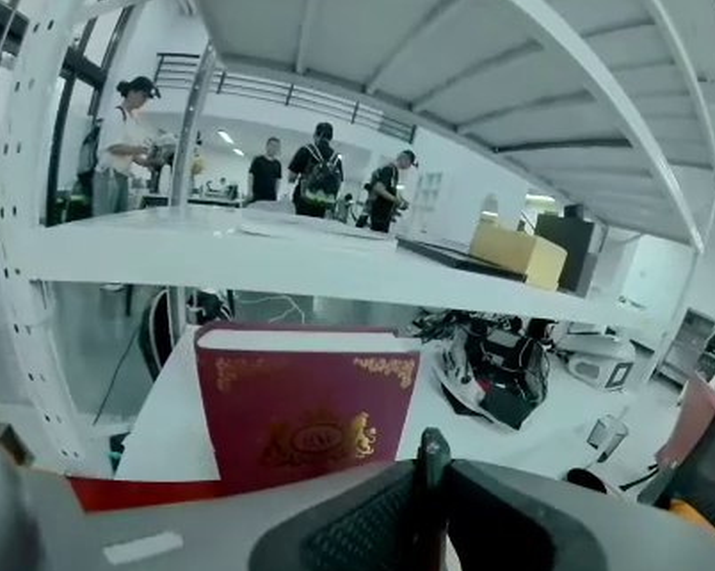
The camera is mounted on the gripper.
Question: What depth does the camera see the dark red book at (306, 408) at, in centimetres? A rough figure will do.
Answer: Roughly 19 cm.

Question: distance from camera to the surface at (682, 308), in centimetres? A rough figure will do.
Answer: I'd say 70 cm.

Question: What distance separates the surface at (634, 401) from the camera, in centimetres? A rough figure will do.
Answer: I'd say 80 cm.

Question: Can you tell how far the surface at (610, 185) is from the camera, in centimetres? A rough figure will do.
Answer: Roughly 67 cm from the viewpoint.

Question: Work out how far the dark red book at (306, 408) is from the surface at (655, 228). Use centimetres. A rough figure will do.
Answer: That's roughly 153 cm.

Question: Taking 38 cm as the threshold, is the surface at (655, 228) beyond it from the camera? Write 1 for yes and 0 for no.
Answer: 1

